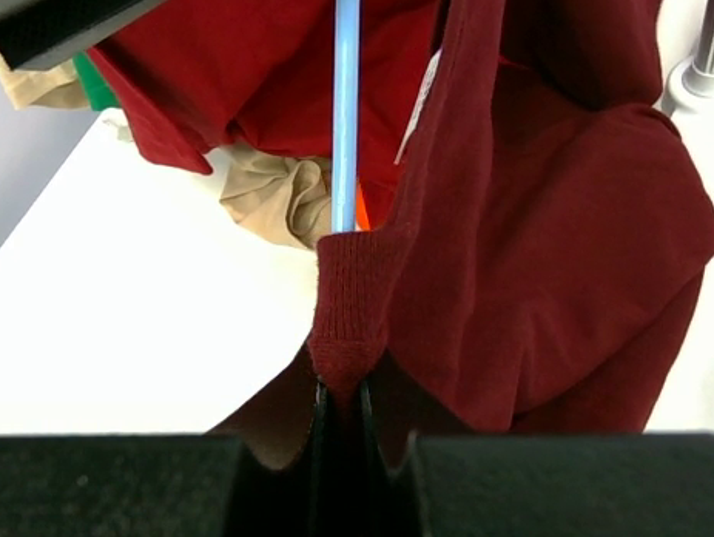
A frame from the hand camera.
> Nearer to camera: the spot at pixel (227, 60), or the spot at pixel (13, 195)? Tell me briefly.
The nearer one is the spot at pixel (227, 60).
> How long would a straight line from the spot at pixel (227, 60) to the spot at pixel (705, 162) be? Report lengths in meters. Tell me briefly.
They're about 0.356 meters apart.
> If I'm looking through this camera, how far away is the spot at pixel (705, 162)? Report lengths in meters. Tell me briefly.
Close to 0.441 meters.
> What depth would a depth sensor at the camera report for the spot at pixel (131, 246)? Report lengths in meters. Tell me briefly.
0.577 meters, roughly.
